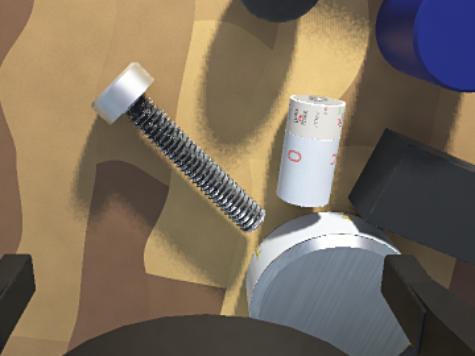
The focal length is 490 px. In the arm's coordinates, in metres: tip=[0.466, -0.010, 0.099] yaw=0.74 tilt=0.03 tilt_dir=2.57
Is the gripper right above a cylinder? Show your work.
Cylinder: at (462, 25)
Spot straight below the gripper: (206, 177)
Offset right in the picture ≈ 0.098 m
Offset up in the picture ≈ 0.072 m
Picture right, in the arm's axes = (cos(yaw), sin(yaw)) = (cos(0.74), sin(0.74)) = (0.738, 0.674)
Picture up, in the arm's axes = (-sin(yaw), cos(yaw)) = (-0.674, 0.738)
Move = offset right · picture right + offset up · picture up = 0.098 · (0.738, 0.674) + 0.072 · (-0.674, 0.738) = (0.024, 0.119) m
New position = tip + move = (0.466, -0.010) + (0.024, 0.119) = (0.490, 0.109) m
Distance to move = √(0.024² + 0.119²) = 0.121 m
Lined up (within 0.02 m)? 0.121 ≥ 0.02, so no
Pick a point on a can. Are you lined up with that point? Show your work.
Can: at (327, 285)
Spot straight below the gripper: (206, 177)
Offset right in the picture ≈ 0.058 m
Offset up in the picture ≈ -0.050 m
Picture right, in the arm's axes = (cos(yaw), sin(yaw)) = (cos(0.74), sin(0.74)) = (0.738, 0.674)
Picture up, in the arm's axes = (-sin(yaw), cos(yaw)) = (-0.674, 0.738)
Move = offset right · picture right + offset up · picture up = 0.058 · (0.738, 0.674) + (-0.050) · (-0.674, 0.738) = (0.077, 0.002) m
New position = tip + move = (0.466, -0.010) + (0.077, 0.002) = (0.543, -0.008) m
Distance to move = √(0.077² + 0.002²) = 0.077 m
Lined up (within 0.02 m)? 0.077 ≥ 0.02, so no
